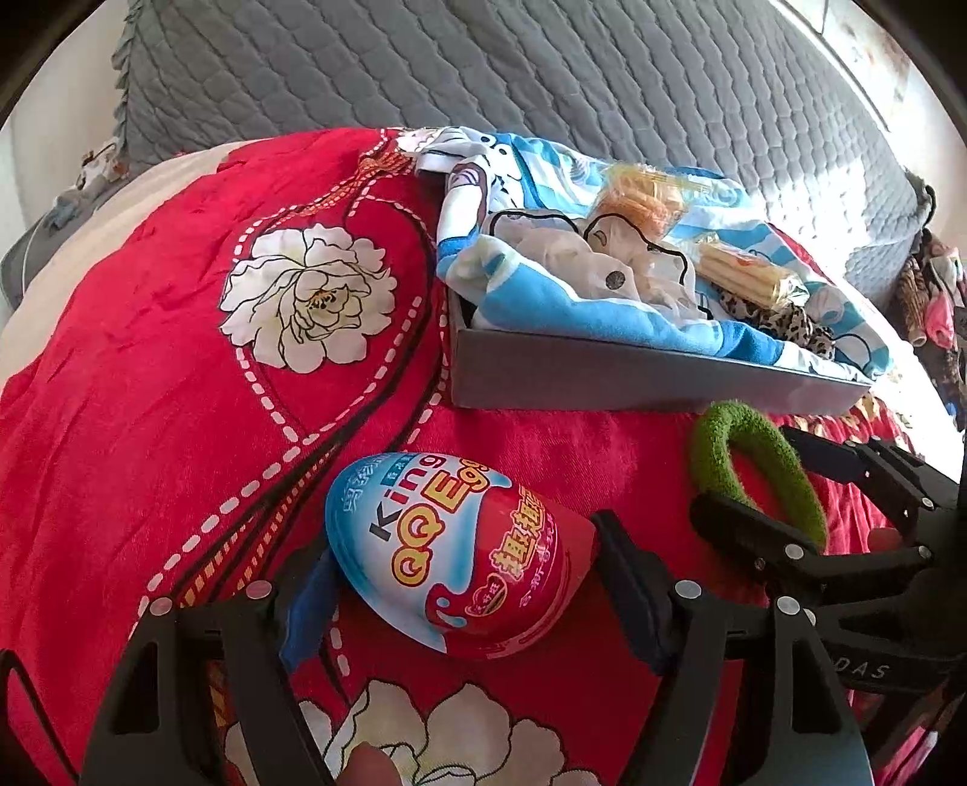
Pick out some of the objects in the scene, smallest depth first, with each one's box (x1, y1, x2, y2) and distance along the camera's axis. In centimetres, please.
gray box: [448, 290, 868, 415], 12.3 cm
wrapped snack pack: [589, 163, 702, 242], 14.6 cm
blue and white cloth: [400, 127, 891, 382], 16.2 cm
wrapped snack pack: [696, 238, 809, 311], 17.9 cm

